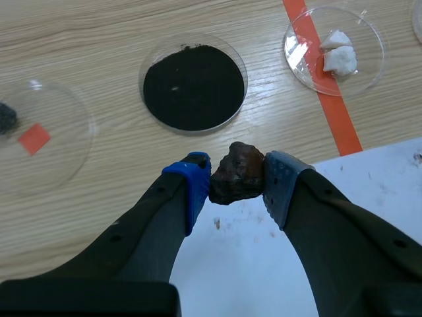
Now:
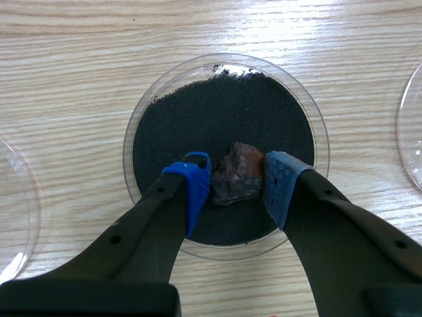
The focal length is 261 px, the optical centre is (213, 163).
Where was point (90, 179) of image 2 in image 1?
[120, 107]
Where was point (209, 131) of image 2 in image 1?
[183, 72]
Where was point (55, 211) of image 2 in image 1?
[101, 127]
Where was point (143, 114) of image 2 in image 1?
[147, 70]
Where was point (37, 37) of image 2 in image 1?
[90, 44]
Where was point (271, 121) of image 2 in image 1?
[216, 62]
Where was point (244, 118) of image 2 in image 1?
[201, 63]
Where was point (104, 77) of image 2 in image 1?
[125, 56]
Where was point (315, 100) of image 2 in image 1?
[238, 50]
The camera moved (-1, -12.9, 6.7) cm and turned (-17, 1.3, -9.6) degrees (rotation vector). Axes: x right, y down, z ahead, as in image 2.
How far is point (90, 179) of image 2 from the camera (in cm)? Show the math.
Match in image 1: (120, 107)
Lens distortion: small
Corrected for the turn = (120, 107) rotated by (17, -1.3, 9.6) degrees = (120, -1)
Shift in y = -1 − 179 = -180 px
Pixels from centre = -1 − 163 = -164 px
Depth = (focal length × move down − pixels from centre × move ahead) ÷ shift = (261 × (-12.9) − (-164) × 6.7) ÷ (-180) = (-3366.9 − (-1098.8)) ÷ (-180) = -2268.1 ÷ (-180) = 12.6 cm
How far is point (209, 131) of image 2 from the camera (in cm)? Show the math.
Match in image 1: (183, 72)
Lens distortion: small
Corrected for the turn = (183, 72) rotated by (17, -1.3, 9.6) degrees = (197, -34)
Shift in y = -34 − 131 = -165 px
Pixels from centre = -34 − 163 = -197 px
Depth = (focal length × move down − pixels from centre × move ahead) ÷ shift = (261 × (-12.9) − (-197) × 6.7) ÷ (-165) = (-3366.9 − (-1319.9)) ÷ (-165) = -2047 ÷ (-165) = 12.4 cm
